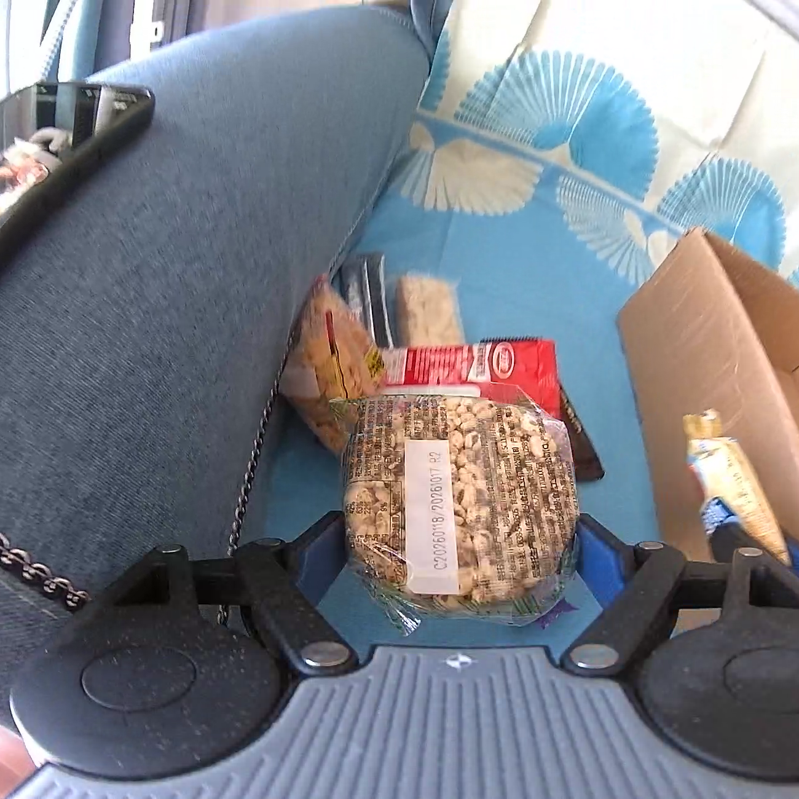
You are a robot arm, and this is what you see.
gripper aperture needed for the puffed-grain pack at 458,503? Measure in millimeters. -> 70 millimeters or so.
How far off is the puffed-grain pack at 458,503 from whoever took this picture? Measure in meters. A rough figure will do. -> It's 0.13 meters away.
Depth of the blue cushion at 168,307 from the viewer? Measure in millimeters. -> Close to 109 millimeters.
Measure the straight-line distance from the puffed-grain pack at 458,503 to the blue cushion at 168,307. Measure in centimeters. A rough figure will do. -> ~10 centimeters
